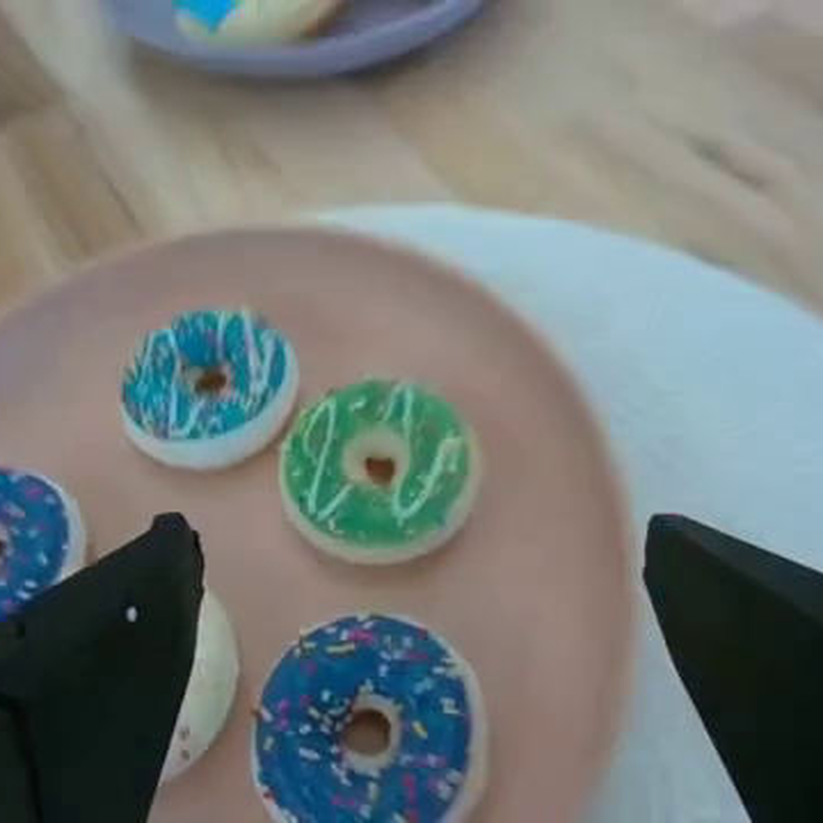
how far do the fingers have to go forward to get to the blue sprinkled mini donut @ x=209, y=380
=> 95 mm.
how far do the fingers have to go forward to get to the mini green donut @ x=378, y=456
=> 79 mm.
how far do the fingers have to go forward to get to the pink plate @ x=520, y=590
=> 54 mm.
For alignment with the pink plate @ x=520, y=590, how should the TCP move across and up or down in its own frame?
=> Right by 30 mm, down by 44 mm.
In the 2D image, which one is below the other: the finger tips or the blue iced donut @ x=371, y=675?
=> The blue iced donut @ x=371, y=675.
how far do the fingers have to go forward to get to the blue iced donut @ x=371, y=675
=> 34 mm.
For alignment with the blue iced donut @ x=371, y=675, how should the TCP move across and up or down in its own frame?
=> Left by 6 mm, down by 52 mm.
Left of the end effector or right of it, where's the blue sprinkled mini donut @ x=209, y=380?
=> Left.
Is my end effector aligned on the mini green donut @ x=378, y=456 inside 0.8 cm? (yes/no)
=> No.
